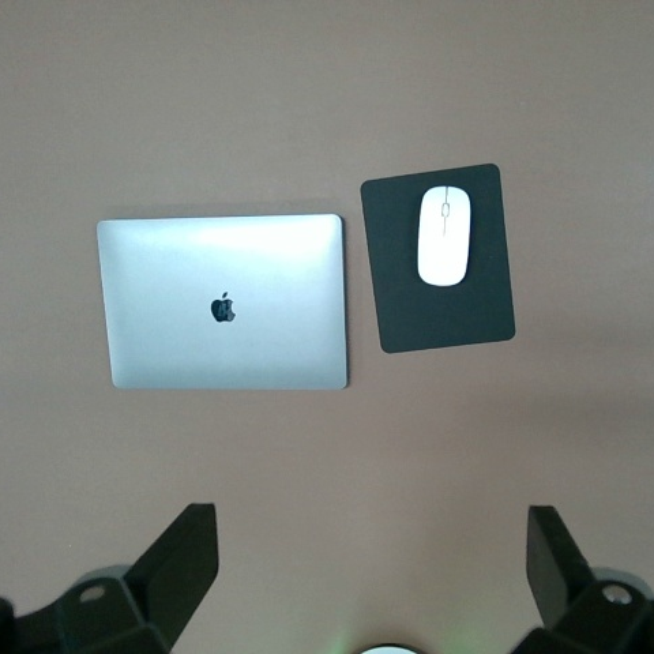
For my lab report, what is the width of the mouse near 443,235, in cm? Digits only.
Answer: 5.8
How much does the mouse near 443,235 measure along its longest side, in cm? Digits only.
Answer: 11.3
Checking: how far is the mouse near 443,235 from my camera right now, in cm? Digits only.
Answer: 60.4
